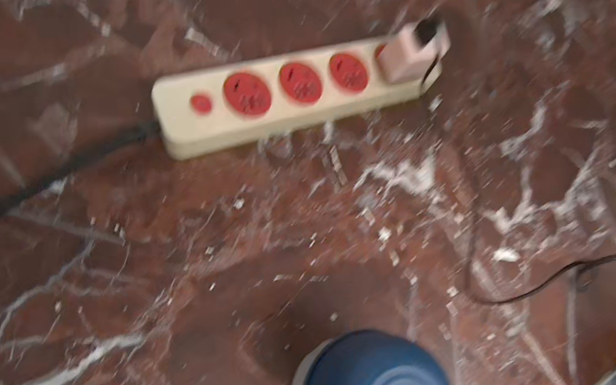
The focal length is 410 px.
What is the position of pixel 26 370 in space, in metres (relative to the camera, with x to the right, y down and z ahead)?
(-0.178, 0.108, 0.272)

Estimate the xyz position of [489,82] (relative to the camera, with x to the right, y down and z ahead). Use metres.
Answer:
(0.197, -0.109, 0.445)

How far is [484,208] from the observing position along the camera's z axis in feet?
1.308

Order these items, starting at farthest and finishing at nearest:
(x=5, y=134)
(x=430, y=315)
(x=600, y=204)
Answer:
1. (x=600, y=204)
2. (x=430, y=315)
3. (x=5, y=134)

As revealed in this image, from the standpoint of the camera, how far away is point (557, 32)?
49.8cm

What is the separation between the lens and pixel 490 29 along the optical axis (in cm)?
46.9

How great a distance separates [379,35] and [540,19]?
0.737 ft

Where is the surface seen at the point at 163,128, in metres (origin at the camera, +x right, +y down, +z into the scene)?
(-0.101, -0.040, 0.314)

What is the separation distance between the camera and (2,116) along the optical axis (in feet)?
1.037

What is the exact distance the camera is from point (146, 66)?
352 millimetres

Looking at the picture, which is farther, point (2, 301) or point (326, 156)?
point (326, 156)

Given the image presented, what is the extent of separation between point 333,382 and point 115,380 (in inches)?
6.20

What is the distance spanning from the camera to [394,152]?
390mm

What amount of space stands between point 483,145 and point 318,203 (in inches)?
7.57

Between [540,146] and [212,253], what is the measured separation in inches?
14.21

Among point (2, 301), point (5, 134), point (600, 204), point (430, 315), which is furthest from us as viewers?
point (600, 204)

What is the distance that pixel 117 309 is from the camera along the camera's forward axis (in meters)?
0.295

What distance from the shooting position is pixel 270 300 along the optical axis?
32.1cm

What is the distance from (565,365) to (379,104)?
11.88 inches

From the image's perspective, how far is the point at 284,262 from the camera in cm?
33.3

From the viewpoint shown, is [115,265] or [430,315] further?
[430,315]

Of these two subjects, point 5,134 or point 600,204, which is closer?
point 5,134

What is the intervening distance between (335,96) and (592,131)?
0.334 metres
